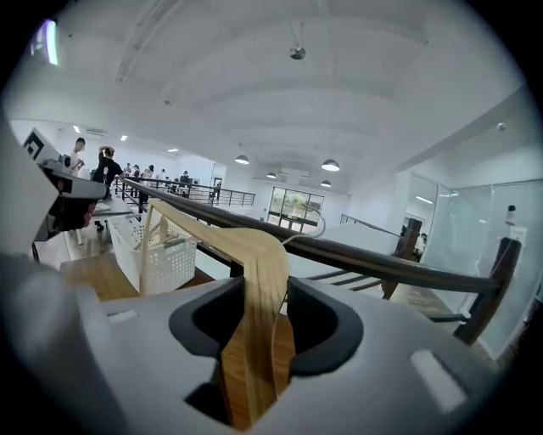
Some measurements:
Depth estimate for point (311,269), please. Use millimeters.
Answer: roughly 1862 mm
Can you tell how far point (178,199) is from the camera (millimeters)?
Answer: roughly 695 mm
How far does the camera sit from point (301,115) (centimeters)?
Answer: roughly 305.6 cm
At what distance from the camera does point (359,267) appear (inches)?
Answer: roughly 13.6 in
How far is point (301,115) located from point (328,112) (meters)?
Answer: roughly 0.779 m
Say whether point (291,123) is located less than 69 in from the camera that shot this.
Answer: nope
